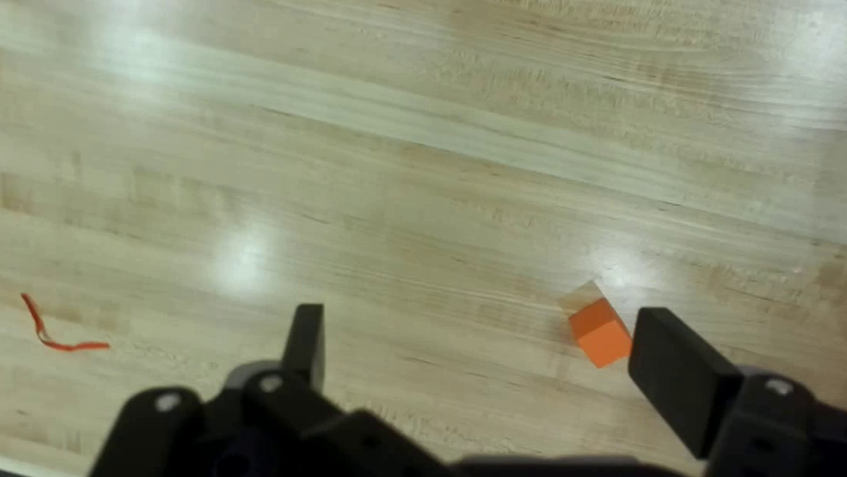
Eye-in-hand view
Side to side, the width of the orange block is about 2.7 centimeters.
